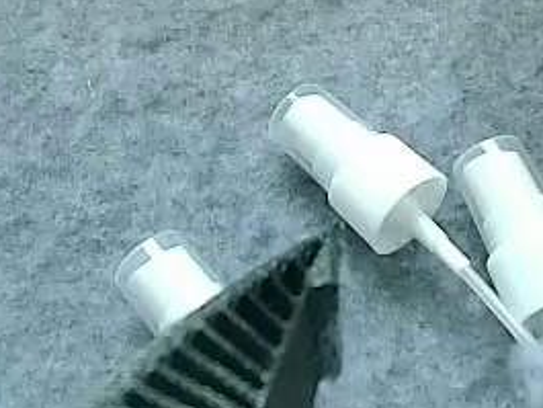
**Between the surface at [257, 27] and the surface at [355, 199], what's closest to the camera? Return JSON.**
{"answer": "surface at [355, 199]"}

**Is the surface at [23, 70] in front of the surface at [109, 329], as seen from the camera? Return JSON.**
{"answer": false}

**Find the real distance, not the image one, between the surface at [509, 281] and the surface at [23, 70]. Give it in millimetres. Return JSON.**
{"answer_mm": 139}

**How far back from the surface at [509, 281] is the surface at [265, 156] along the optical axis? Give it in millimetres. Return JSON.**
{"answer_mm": 39}

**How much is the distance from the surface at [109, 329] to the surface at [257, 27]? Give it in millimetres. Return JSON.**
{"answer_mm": 88}

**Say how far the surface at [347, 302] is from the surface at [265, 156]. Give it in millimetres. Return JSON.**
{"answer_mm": 43}

